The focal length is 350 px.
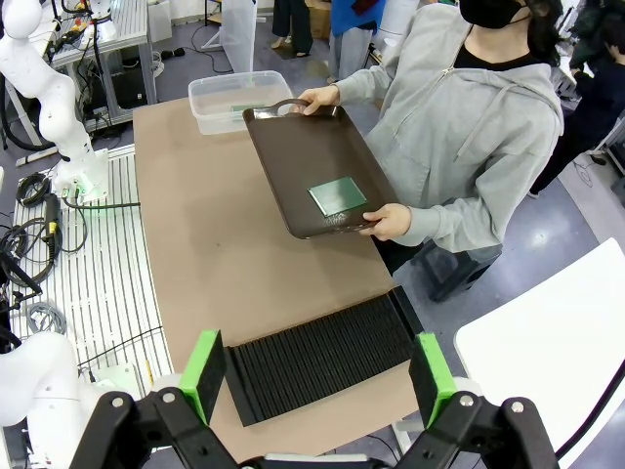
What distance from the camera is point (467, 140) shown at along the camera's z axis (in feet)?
2.194

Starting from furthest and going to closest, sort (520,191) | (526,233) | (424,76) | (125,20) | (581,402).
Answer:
(526,233), (125,20), (581,402), (424,76), (520,191)

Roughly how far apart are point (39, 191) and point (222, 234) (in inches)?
29.86

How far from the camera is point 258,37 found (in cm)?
291.3

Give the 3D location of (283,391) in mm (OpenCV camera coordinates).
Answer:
(-63, 324, 717)

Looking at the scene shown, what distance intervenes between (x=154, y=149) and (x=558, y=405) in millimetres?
1486

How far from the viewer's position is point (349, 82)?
884 millimetres

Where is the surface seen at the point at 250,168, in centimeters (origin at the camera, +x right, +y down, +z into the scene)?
(-18.7, -22.4, 102.6)

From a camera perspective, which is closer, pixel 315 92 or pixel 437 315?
pixel 315 92

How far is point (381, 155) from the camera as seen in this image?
35.62 inches

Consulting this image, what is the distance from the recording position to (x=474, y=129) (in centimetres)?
64.7

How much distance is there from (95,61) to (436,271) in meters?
2.413

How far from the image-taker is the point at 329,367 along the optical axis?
0.759 meters

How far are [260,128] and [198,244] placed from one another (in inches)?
13.21

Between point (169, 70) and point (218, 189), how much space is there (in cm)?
220.0

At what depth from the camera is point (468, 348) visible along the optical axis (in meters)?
0.850

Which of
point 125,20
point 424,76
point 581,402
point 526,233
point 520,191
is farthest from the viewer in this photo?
point 526,233

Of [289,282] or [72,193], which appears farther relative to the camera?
[72,193]

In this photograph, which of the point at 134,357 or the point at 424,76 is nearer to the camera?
the point at 424,76

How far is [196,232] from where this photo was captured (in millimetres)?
894

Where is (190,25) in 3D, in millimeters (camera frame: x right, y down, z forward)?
(-1235, -2202, 2922)

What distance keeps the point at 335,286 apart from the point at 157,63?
2.614 metres

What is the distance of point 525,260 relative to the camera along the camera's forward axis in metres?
2.193
